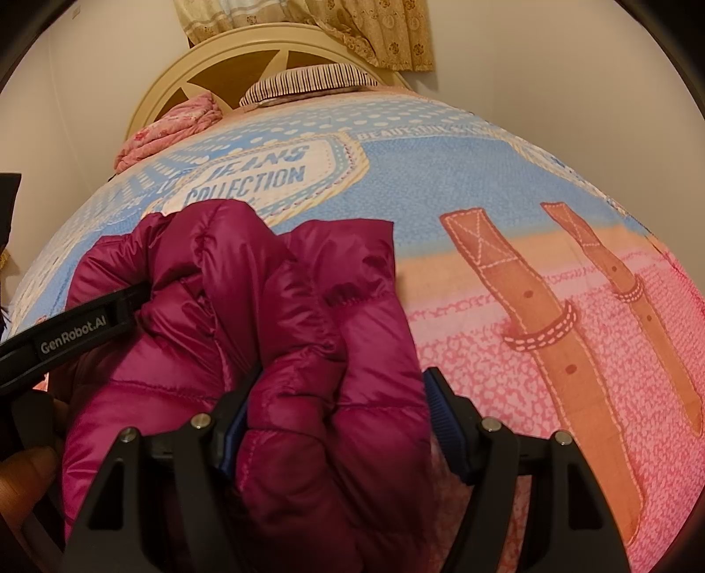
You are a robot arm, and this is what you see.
Need to know how much deeper the spot at (x=485, y=407) is than the spot at (x=365, y=448). (Unit: cm) Just the number.
Answer: 2.3
distance camera the spot at (x=369, y=513)
(Unit: cm) Just the number.
Answer: 7.1
What distance is the spot at (x=119, y=351) from the camera at in cm? Just the number.
Answer: 9.4
What's the camera's distance to the spot at (x=178, y=442) in cm? Just the number.
Answer: 5.9
Please verify whether the lens is less than 39 cm from the spot at (x=529, y=238). Yes or no?
Answer: Yes.
